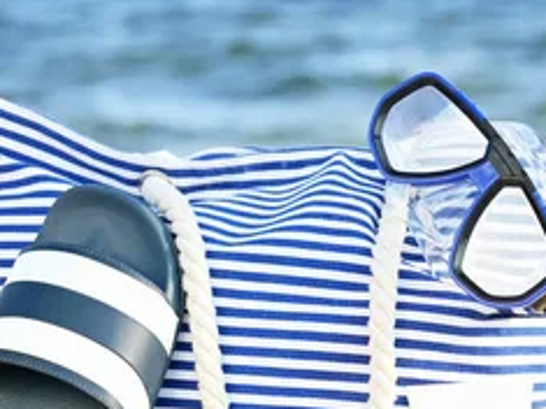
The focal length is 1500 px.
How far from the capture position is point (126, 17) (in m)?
14.5

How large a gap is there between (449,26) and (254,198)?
11.8 metres

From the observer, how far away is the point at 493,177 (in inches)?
90.7

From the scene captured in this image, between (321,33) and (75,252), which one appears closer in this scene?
(75,252)

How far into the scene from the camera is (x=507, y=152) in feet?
7.60

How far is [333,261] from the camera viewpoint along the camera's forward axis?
2.55 meters

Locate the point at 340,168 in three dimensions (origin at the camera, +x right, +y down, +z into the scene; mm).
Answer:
(123, -66, 2758)

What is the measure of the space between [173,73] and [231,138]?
7.50 ft

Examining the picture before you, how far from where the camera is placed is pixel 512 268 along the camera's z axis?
92.8 inches

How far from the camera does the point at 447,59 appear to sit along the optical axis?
12.5 meters

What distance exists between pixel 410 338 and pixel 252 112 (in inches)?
320

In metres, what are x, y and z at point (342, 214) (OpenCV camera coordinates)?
(0.12, 0.02, 2.61)

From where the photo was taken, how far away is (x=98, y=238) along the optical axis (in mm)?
2482

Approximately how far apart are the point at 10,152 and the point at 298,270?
23.9 inches

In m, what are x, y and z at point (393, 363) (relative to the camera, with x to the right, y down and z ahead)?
(0.20, 0.26, 2.47)

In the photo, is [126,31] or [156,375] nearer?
[156,375]

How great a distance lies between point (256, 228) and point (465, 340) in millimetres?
429

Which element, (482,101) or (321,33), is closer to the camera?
(482,101)

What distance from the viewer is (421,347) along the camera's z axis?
2491mm

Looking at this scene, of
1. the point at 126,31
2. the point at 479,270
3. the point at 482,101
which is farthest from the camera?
the point at 126,31

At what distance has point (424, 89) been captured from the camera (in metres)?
2.42

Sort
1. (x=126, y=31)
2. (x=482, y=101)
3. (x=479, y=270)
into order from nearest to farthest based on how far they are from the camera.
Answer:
1. (x=479, y=270)
2. (x=482, y=101)
3. (x=126, y=31)

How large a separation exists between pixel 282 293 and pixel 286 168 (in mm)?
352
